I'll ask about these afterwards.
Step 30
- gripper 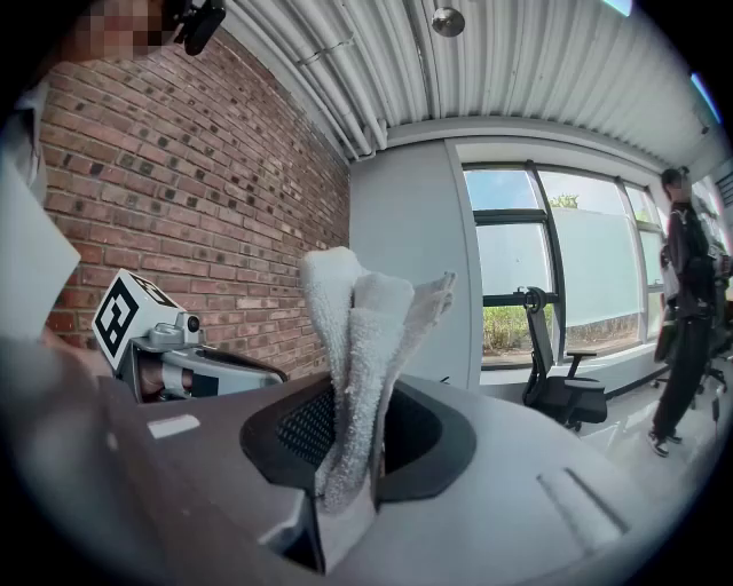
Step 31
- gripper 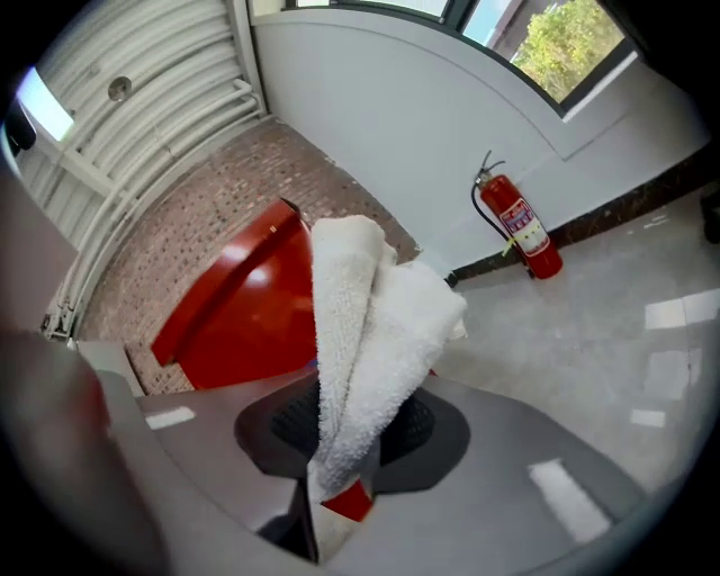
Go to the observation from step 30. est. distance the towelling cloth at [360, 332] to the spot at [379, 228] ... 1.6 metres
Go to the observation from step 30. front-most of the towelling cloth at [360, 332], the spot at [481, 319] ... the towelling cloth at [360, 332]
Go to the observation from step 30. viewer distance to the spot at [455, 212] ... 1.3 metres
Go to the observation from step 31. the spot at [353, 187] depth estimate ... 1.3 metres
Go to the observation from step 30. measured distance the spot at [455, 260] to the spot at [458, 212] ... 0.4 metres
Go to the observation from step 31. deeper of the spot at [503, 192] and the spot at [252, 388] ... the spot at [503, 192]
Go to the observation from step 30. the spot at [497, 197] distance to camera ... 1.5 metres
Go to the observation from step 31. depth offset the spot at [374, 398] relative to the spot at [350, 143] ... -1.0 metres
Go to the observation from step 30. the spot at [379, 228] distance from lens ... 1.6 metres
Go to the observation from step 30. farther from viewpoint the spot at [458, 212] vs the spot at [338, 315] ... the spot at [458, 212]
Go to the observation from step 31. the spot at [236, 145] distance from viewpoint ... 1.2 metres
